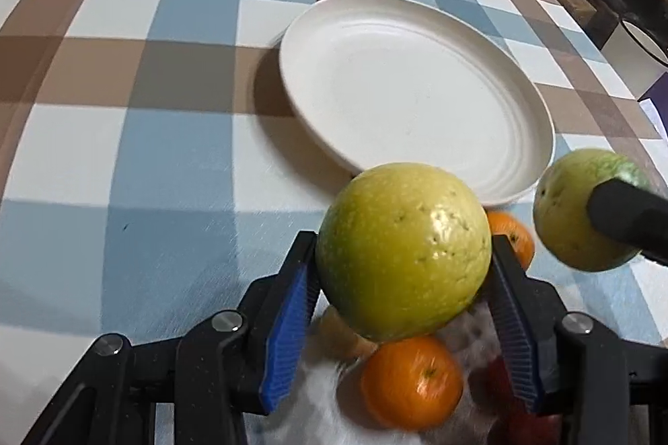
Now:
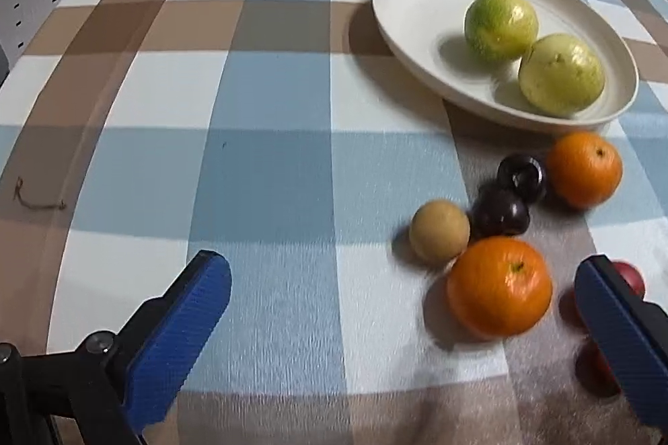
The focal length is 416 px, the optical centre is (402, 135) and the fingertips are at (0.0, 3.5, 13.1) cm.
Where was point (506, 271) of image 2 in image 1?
[419, 375]
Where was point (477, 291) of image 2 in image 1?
[390, 392]
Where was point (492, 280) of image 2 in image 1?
[405, 383]
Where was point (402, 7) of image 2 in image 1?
[312, 58]
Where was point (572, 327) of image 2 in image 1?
[488, 401]
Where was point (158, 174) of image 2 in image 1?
[61, 259]
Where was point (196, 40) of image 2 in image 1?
[93, 92]
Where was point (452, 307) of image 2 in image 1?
[365, 400]
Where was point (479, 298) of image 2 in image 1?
[392, 398]
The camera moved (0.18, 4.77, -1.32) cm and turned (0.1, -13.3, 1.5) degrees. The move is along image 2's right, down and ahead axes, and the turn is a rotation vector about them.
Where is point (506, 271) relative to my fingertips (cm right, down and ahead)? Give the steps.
Same point in image 1: (419, 375)
Lens distortion: too large to triangulate
Estimated depth ≈ 16.8 cm
Right of the camera ≈ 4.5 cm
Down from the camera ≈ 5.8 cm
From the fingertips = (right, down, depth) − fingertips = (4.5, 5.8, 16.8) − (0.0, 3.5, 13.1) = (4.5, 2.3, 3.7) cm
Would the fingertips close on that exact spot? no
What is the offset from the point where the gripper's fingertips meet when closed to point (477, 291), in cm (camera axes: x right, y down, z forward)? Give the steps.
Same point in image 1: (390, 392)
Lens distortion: too large to triangulate
Estimated depth ≈ 16.7 cm
Right of the camera ≈ 3.2 cm
Down from the camera ≈ 6.7 cm
From the fingertips = (right, down, depth) − fingertips = (3.2, 6.7, 16.7) − (0.0, 3.5, 13.1) = (3.2, 3.2, 3.6) cm
Would the fingertips close on that exact spot? no
